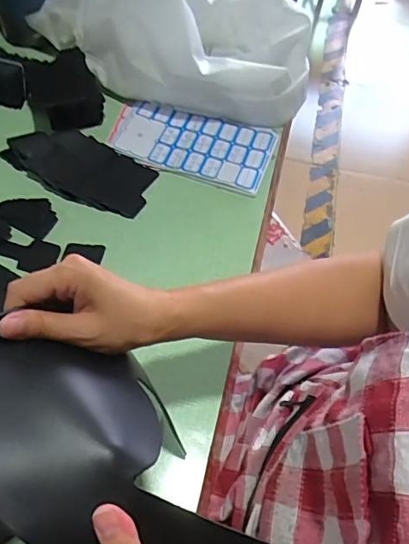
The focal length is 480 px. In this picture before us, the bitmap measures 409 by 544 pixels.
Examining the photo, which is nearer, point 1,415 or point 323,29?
point 1,415

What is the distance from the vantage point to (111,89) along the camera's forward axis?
70.5 centimetres

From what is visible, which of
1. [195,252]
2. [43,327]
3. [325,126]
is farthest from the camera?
[325,126]

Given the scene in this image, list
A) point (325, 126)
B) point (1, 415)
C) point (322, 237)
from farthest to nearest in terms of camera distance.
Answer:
point (325, 126)
point (322, 237)
point (1, 415)

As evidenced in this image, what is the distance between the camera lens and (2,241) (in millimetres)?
560

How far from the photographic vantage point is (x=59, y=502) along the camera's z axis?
0.261 m

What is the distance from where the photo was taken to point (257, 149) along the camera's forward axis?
677 millimetres

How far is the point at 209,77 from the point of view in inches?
24.73

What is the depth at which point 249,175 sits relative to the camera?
64.2 centimetres

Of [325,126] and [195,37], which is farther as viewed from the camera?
[325,126]

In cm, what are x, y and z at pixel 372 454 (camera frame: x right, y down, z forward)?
(8.2, 9.0, 23.4)

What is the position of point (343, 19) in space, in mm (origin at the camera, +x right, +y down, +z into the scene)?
(605, -1099, 2217)

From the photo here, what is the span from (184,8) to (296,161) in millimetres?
1179

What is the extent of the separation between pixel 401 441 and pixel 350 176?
1.632 metres

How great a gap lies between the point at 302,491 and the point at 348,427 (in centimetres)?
9.3

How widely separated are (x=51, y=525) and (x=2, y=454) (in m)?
0.048

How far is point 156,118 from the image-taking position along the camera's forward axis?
69.2 centimetres

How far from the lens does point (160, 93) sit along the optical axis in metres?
0.676

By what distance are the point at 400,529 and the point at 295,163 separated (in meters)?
1.622

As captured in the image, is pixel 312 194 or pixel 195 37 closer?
pixel 195 37

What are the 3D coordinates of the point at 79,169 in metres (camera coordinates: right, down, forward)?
(-0.156, -0.127, 0.605)

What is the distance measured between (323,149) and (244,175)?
1287 millimetres

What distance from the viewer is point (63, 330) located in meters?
0.320
